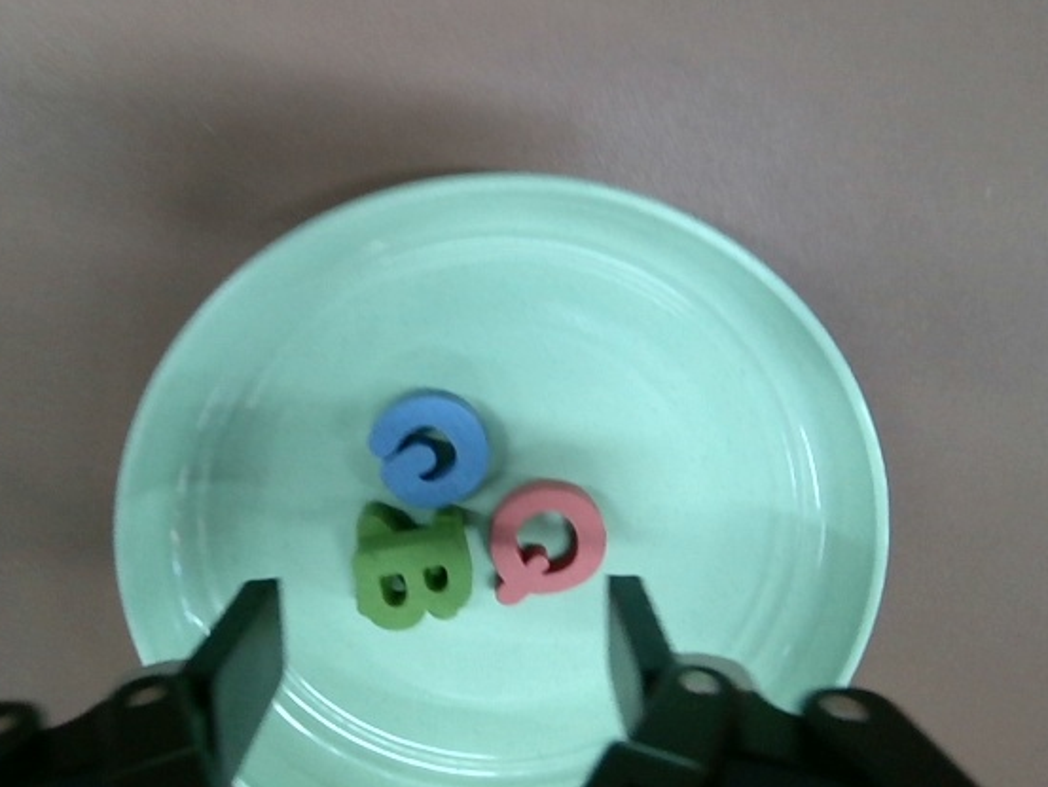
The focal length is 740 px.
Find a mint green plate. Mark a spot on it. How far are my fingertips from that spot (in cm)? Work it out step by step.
Where the fingertips would meet: at (443, 604), depth ≈ 16.4 cm
Mint green plate: at (641, 363), depth ≈ 19.3 cm
Ahead = object depth − fingertip depth = 19.3 − 16.4 = 2.9 cm
Right of the fingertips ≈ 5.0 cm
Down from the fingertips ≈ -5.3 cm
Straight-line distance = √(ahead² + right² + down²) = √(2.9² + 5.0² + (-5.3)²) = 7.8 cm
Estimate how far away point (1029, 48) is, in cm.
18.7
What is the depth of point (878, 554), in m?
0.187
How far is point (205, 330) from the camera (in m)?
0.175
